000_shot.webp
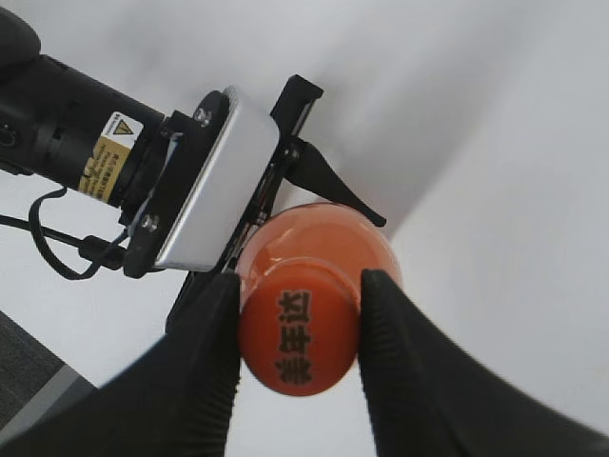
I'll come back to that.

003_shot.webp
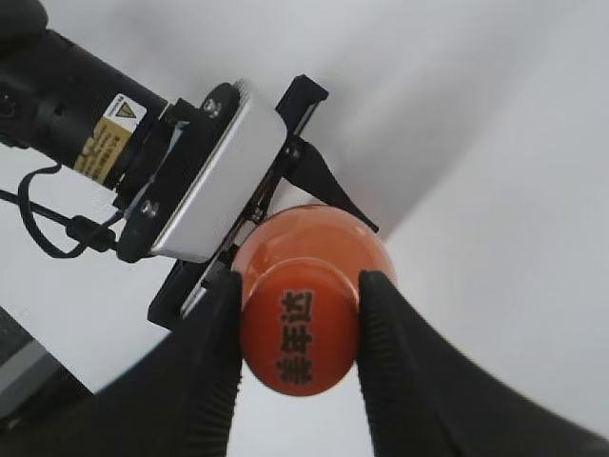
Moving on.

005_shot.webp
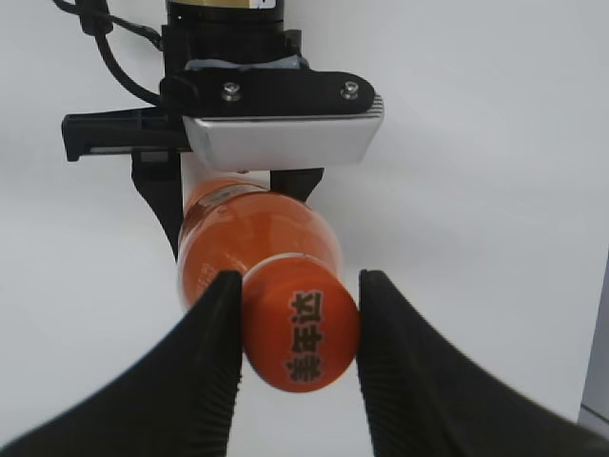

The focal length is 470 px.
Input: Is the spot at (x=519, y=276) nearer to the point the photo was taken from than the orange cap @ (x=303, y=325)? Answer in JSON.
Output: {"value": false}
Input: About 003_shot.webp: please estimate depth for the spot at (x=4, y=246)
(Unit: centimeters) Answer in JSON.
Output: {"value_cm": 37.2}
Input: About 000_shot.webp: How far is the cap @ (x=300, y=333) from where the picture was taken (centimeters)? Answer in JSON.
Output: {"value_cm": 10.8}
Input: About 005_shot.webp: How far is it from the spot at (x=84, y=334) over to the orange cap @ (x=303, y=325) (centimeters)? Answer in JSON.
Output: {"value_cm": 27.5}
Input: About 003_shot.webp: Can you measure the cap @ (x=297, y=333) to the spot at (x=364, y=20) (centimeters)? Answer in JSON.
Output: {"value_cm": 29.0}
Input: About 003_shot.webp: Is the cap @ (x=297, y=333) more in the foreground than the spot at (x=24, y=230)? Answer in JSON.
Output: {"value": true}
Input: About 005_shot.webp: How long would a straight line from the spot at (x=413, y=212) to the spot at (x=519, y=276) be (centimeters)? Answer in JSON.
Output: {"value_cm": 11.6}
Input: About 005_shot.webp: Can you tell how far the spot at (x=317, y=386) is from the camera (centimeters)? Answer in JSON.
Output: {"value_cm": 11.1}
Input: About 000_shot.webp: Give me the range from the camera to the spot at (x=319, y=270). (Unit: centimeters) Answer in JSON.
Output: {"value_cm": 11.4}
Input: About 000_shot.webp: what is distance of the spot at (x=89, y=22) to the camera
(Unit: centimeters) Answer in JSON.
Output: {"value_cm": 36.7}
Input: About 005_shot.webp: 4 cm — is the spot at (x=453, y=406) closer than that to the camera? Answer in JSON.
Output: {"value": false}
